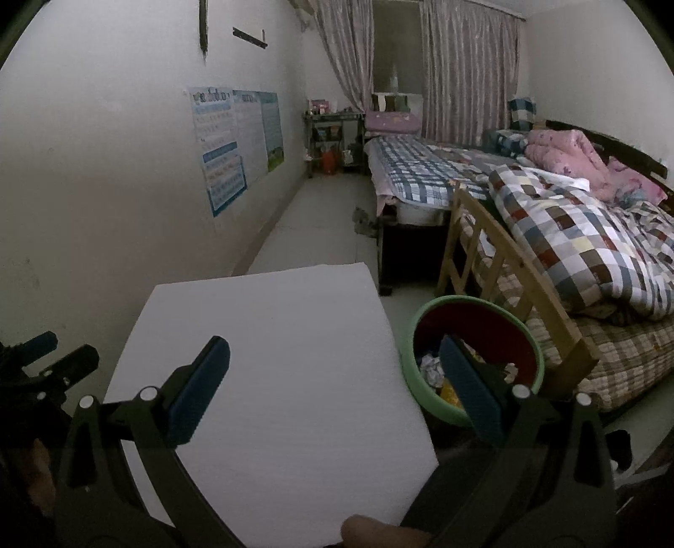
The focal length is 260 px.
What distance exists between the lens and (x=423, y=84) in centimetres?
236.5

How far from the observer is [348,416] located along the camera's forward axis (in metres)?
0.305

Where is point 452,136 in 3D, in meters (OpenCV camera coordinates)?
(1.425, -1.560, 2.653)

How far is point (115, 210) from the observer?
1.666 feet

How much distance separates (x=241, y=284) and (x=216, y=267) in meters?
0.619

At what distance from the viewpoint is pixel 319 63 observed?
2.379 meters

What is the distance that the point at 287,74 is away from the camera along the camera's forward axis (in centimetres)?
188.1

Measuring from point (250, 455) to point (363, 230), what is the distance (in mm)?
1488

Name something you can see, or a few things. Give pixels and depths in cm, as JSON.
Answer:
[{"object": "round green-rimmed red bin", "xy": [411, 371], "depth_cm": 32.8}, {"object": "wall posters", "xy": [236, 143], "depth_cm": 119.0}]

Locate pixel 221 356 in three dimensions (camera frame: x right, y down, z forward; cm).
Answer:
(-4.9, 3.9, 9.9)

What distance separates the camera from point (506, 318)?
39.5 centimetres

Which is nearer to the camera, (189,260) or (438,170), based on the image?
(189,260)

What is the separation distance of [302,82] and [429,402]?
10.215 ft

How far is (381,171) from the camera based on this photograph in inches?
47.94

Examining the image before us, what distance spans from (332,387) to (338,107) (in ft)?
10.212

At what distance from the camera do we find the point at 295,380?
0.356 metres

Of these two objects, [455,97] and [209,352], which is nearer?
[209,352]

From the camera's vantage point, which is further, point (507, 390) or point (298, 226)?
point (298, 226)
